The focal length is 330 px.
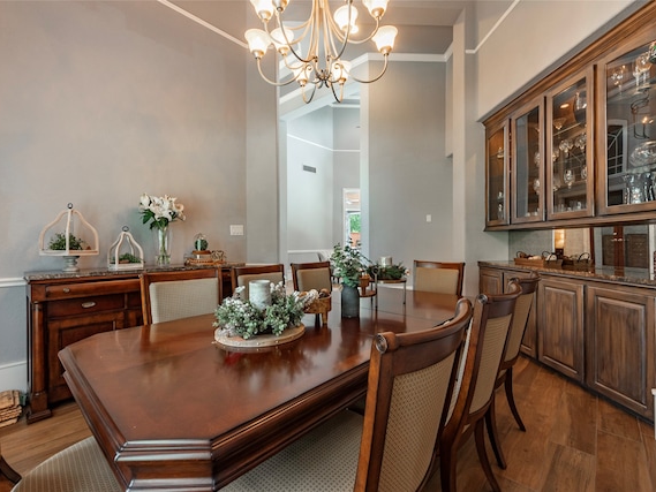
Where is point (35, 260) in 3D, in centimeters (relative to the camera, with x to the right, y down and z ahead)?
(-215, 11, 242)

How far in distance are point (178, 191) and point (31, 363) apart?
5.82ft

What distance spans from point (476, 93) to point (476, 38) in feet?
2.03

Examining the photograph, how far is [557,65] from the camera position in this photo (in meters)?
2.77

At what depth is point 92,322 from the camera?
226 centimetres

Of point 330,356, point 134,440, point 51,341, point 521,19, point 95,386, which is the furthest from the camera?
point 521,19

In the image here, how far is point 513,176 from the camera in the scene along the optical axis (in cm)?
352

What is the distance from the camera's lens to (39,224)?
95.5 inches

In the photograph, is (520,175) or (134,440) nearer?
(134,440)

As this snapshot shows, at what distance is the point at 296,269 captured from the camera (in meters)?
2.43

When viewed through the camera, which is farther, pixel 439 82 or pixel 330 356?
pixel 439 82

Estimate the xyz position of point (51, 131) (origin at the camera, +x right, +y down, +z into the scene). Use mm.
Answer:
(-2088, -861, 2482)

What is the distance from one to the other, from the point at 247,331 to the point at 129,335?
0.53 m

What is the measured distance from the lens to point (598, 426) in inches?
78.7

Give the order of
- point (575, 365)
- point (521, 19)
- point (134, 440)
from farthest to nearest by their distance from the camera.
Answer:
point (521, 19) → point (575, 365) → point (134, 440)

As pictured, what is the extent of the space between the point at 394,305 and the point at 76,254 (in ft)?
7.24

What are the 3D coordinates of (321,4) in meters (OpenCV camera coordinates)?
(-0.05, -1.79, 2.48)

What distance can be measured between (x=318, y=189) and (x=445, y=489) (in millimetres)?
7658

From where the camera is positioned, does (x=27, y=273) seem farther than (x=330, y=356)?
Yes

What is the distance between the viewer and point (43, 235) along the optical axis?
2331 mm

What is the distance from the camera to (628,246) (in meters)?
2.68

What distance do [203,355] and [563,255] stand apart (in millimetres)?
3439

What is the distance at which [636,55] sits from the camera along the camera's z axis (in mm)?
2206
